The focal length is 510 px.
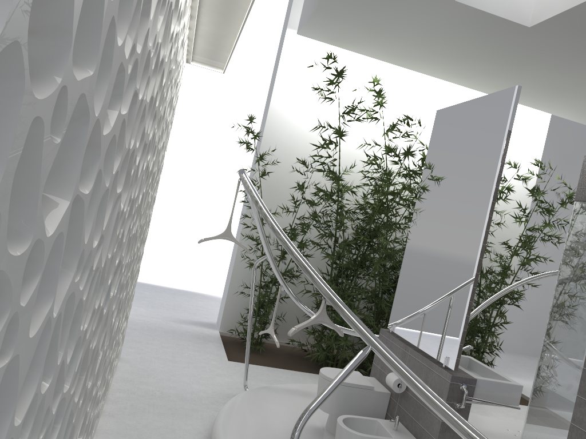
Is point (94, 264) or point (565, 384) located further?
point (565, 384)

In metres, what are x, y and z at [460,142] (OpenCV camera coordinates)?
(1.31, -0.61, 3.99)

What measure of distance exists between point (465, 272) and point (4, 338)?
326 centimetres

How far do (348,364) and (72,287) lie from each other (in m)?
1.50

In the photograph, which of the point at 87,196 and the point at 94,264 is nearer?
the point at 87,196

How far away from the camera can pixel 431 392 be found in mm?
2031

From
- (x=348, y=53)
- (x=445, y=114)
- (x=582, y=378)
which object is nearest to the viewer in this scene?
(x=582, y=378)

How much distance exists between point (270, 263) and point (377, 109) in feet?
11.7

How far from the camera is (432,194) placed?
13.9ft

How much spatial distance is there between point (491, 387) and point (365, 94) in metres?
4.99

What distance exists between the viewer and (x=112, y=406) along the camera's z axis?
4053 mm

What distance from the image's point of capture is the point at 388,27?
5.43 m

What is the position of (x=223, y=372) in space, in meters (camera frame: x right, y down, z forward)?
(-0.75, 1.65, 5.47)

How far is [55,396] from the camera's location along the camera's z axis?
52.2 inches

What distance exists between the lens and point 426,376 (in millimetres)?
3662

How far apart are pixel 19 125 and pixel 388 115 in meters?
7.36

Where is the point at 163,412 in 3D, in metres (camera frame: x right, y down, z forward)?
(-1.06, 1.58, 4.15)

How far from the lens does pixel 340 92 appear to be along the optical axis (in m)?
7.36

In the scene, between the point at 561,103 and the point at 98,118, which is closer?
the point at 98,118

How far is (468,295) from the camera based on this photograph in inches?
136

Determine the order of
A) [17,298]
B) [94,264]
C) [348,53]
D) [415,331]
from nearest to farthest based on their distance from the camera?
[17,298] < [94,264] < [415,331] < [348,53]

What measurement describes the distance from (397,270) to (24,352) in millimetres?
6822

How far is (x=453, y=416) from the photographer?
188 cm
